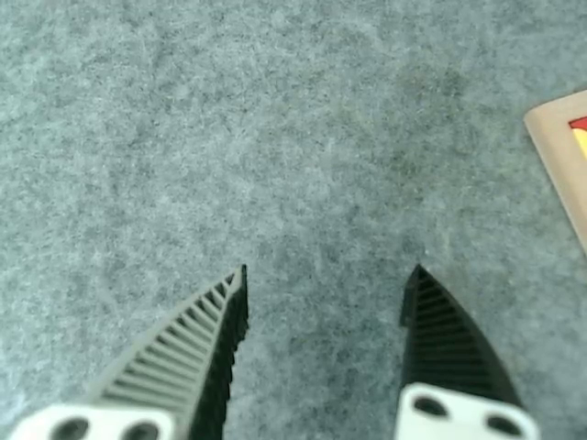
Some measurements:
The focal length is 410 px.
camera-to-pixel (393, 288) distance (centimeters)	14.5
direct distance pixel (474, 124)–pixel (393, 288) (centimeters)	7.0
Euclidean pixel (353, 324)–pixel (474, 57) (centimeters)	11.4
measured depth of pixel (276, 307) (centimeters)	14.5
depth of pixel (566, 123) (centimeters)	15.0
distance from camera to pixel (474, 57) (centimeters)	16.3
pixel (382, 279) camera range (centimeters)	14.6
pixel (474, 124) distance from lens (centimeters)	15.7
